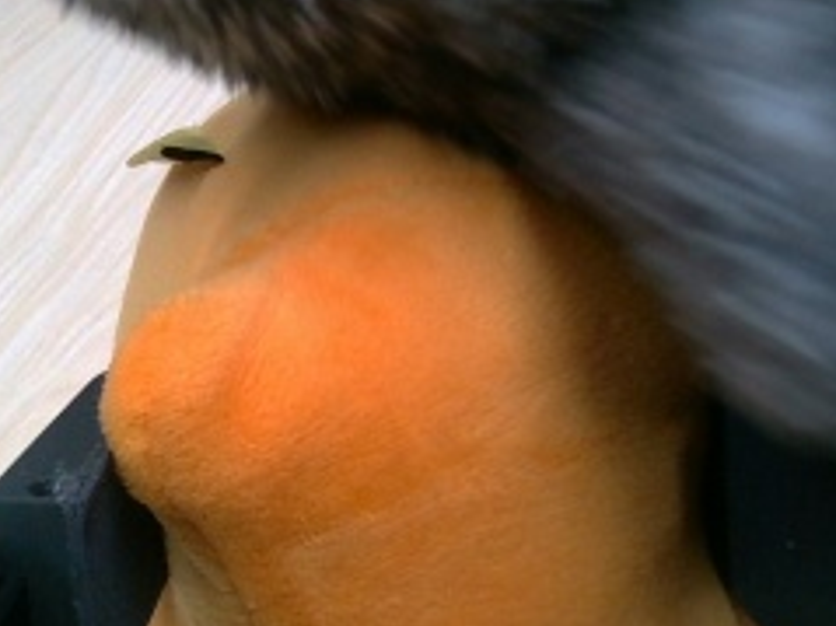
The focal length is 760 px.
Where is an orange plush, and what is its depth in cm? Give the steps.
Location: (407, 389)
Opposite edges: (110, 435), (697, 435)
Apparent size = 697 - 110 = 587 px
Physical size: about 5.6 cm
Depth = focal length * physical size / apparent size = 760 * 5.6 / 587 = 7.3 cm
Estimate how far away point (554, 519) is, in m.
0.069
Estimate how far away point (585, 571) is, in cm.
7.1
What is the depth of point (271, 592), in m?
0.066
